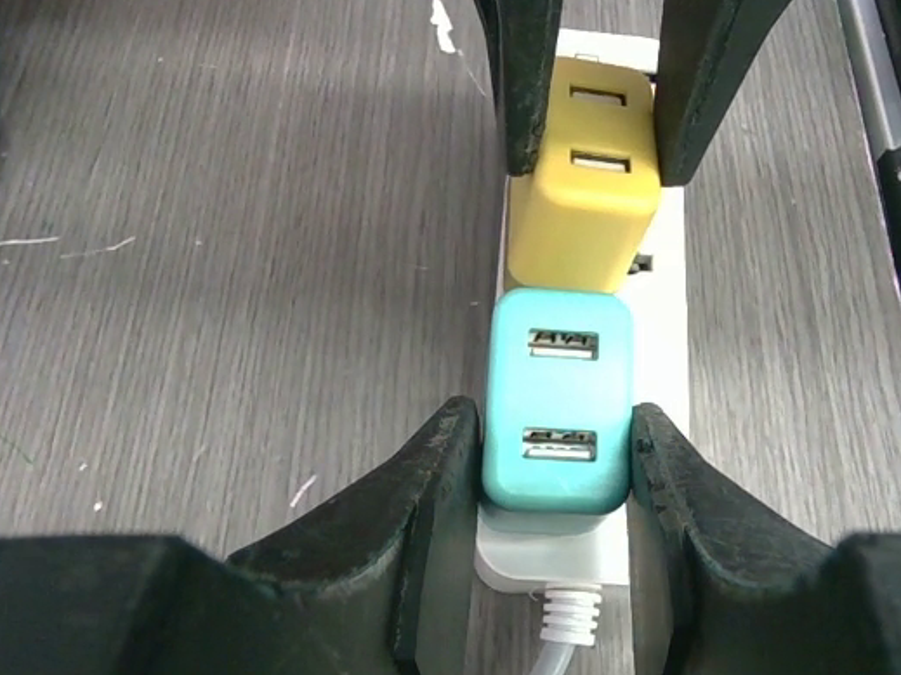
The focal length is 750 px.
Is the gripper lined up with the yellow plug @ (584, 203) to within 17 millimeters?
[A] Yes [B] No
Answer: B
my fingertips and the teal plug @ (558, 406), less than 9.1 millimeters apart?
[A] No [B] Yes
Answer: A
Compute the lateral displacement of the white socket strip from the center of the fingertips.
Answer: 5 millimeters left
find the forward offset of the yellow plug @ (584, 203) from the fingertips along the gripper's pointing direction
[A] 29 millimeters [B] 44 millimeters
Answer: A
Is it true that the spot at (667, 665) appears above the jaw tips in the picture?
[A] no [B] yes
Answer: A
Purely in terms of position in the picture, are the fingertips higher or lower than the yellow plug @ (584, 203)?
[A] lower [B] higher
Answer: A
